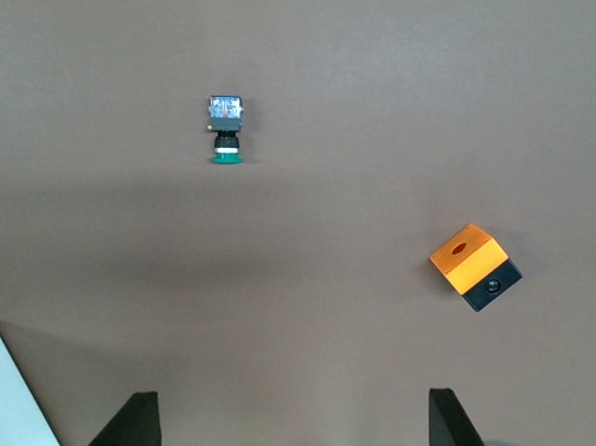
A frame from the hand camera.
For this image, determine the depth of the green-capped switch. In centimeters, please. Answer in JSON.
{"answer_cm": 53.9}
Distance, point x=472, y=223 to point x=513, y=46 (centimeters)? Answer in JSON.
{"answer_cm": 22.0}
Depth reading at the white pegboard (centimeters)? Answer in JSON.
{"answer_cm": null}
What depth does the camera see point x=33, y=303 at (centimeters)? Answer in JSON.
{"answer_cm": 62.6}
